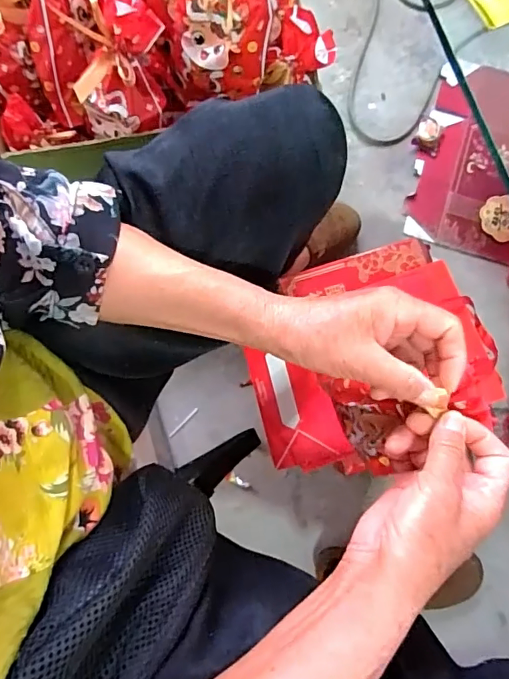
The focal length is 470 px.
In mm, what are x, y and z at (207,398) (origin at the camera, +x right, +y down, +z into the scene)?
(-78, 98, 789)

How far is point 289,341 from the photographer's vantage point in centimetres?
30.1

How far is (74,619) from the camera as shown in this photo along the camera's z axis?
0.307 meters

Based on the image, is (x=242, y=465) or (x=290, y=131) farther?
(x=242, y=465)

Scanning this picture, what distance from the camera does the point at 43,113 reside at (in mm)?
570

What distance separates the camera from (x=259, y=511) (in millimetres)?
755

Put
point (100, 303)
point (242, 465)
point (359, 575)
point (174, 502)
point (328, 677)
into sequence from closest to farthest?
point (328, 677) → point (359, 575) → point (100, 303) → point (174, 502) → point (242, 465)

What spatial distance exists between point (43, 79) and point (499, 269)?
2.456ft

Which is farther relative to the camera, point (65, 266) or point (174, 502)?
point (174, 502)

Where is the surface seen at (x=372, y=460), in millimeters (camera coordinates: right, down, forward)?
(109, 110, 428)

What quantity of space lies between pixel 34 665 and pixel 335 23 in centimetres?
106.5

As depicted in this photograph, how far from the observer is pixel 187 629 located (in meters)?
0.324

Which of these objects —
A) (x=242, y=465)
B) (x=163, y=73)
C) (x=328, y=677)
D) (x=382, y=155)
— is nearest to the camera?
(x=328, y=677)

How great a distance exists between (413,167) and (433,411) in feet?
2.179

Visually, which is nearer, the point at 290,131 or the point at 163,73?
the point at 290,131

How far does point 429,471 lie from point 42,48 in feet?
1.868

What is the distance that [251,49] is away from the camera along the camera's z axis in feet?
1.552

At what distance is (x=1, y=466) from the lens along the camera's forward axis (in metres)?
0.288

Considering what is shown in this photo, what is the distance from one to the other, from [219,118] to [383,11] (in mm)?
809

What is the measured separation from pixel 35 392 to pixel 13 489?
0.205 feet

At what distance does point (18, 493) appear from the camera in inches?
11.79

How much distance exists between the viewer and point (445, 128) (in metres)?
0.847

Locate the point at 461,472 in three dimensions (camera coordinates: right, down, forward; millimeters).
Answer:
(140, 89, 311)
